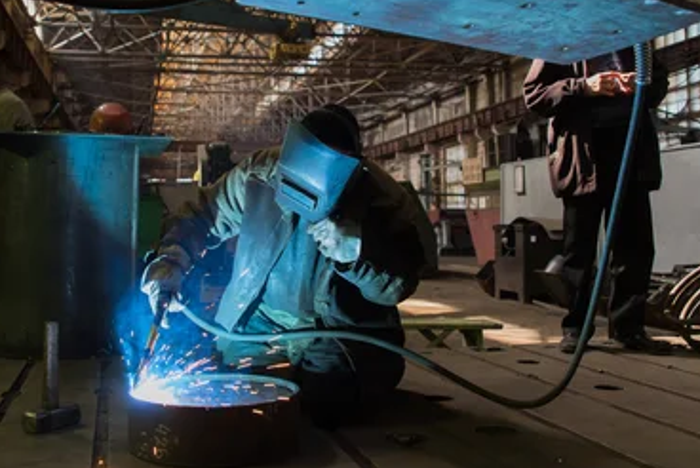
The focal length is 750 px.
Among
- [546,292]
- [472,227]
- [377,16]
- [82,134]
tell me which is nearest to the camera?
[377,16]

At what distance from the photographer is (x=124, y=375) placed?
2545 mm

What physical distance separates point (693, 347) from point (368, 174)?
205cm

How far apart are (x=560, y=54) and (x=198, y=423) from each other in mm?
1113

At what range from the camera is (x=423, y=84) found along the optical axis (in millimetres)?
17868

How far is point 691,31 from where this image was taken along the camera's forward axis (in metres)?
11.0

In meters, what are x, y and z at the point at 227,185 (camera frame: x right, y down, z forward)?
(-0.38, -0.15, 2.30)

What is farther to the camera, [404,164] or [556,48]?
[404,164]

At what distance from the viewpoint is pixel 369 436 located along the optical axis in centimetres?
186

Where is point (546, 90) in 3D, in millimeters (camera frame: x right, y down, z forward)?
(842, -620, 3264)

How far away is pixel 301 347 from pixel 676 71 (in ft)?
32.9

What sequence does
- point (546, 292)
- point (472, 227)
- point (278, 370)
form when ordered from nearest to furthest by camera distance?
point (278, 370)
point (546, 292)
point (472, 227)

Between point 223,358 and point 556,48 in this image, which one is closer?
point 556,48

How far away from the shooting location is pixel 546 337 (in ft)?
12.1

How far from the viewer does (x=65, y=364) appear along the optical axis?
9.04ft

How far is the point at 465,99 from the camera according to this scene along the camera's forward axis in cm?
1704

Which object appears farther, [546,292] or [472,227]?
[472,227]

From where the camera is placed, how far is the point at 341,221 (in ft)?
5.71

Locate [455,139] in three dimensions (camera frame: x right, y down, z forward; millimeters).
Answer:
(2336, -2110, 16841)

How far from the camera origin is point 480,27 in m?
1.51

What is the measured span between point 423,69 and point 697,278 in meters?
12.4

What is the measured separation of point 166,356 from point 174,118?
68.4 ft

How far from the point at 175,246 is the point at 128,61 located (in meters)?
13.1
